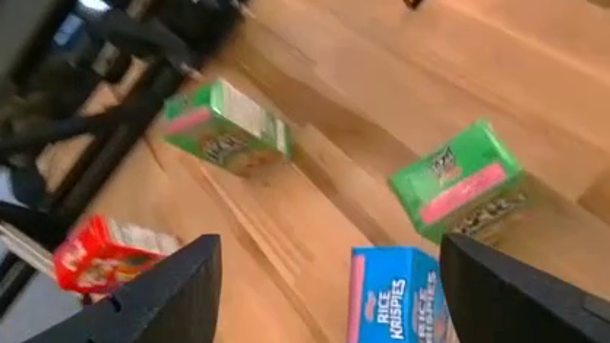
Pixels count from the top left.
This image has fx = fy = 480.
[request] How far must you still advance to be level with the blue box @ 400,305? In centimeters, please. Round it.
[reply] 14 cm.
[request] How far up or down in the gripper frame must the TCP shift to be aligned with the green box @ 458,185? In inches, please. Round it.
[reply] 2 in down.
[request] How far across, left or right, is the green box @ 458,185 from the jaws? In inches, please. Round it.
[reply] 4 in right.
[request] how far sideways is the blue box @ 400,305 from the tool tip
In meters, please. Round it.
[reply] 0.05 m right.
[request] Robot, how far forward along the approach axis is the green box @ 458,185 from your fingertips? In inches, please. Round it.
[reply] 6 in.
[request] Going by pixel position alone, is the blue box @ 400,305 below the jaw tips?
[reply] Yes.
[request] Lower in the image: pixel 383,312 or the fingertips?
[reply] Pixel 383,312.
